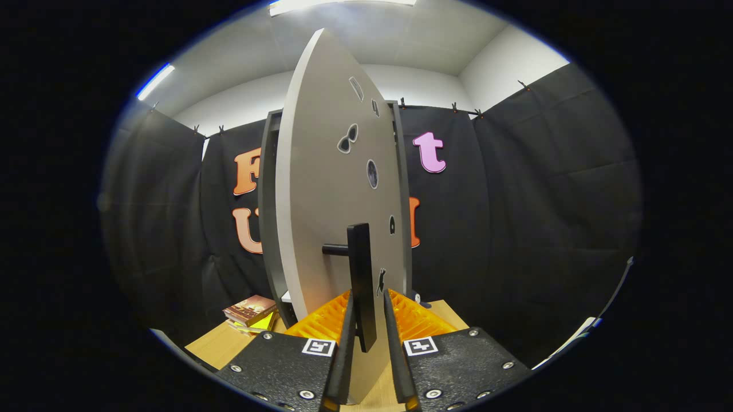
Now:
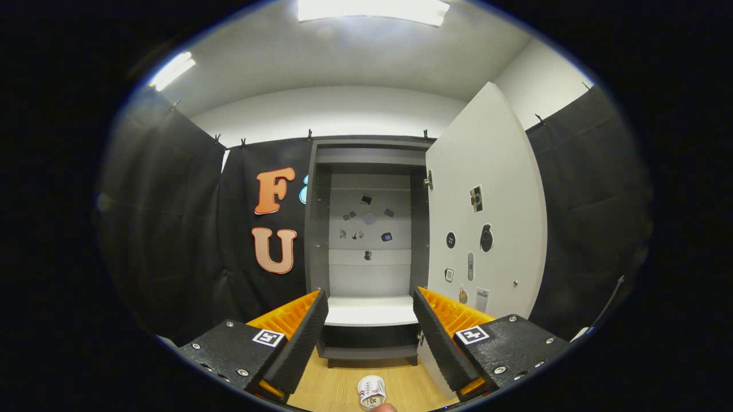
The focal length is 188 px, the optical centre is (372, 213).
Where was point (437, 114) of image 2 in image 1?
[419, 86]
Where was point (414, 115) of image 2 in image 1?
[394, 87]
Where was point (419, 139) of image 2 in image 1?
[396, 107]
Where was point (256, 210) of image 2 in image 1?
[235, 192]
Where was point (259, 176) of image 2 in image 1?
[236, 158]
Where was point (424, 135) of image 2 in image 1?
[401, 103]
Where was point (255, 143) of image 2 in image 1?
[232, 128]
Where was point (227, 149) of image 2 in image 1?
[206, 137]
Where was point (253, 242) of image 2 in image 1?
[235, 224]
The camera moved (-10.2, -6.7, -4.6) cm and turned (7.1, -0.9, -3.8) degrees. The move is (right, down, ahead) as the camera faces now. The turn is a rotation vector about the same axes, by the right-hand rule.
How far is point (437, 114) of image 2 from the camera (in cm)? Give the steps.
Match in image 1: (419, 86)
Lens distortion: too large to triangulate
Estimated depth ≈ 166.4 cm
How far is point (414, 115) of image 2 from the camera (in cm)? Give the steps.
Match in image 1: (394, 87)
Lens distortion: too large to triangulate
Estimated depth ≈ 162.6 cm
